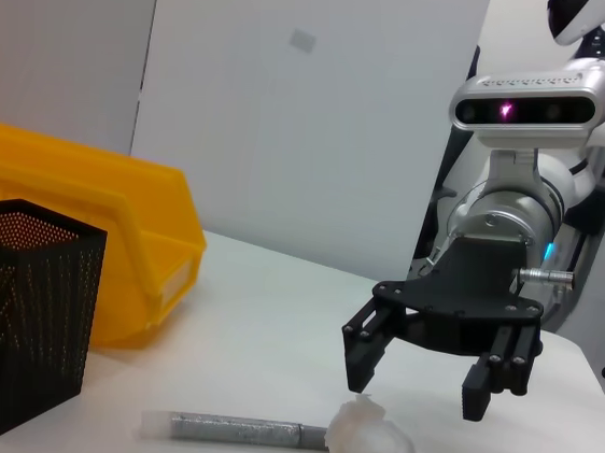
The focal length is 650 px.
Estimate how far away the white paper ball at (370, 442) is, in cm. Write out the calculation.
Real span ≈ 4.9 cm
Edge pixels: (325, 442), (412, 442)
Span in the image = 412 - 325 = 87 px
Depth = focal length * real span / span in the image = 650 * 4.9 / 87 = 36.6 cm
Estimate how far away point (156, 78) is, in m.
0.859
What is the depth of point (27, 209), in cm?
41.5
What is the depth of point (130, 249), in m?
0.450
